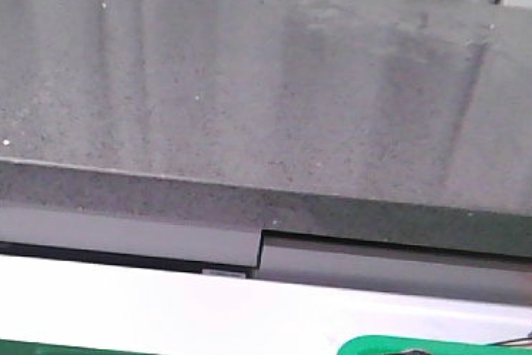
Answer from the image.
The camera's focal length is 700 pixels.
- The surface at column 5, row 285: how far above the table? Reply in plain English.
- It's 0.0 cm up.
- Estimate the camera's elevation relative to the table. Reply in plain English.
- It's 37.5 cm up.
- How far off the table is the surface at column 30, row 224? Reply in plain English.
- It's 2.2 cm up.
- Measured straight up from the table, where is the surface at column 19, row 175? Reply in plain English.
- It's 8.1 cm up.
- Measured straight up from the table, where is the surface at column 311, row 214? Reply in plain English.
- Its height is 7.4 cm.
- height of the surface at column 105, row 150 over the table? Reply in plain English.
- Its height is 9.3 cm.
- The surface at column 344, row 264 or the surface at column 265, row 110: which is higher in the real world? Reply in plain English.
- The surface at column 265, row 110 is higher.
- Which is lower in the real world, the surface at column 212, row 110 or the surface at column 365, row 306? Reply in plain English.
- It's the surface at column 365, row 306.
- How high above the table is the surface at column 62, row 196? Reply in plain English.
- It's 6.6 cm up.
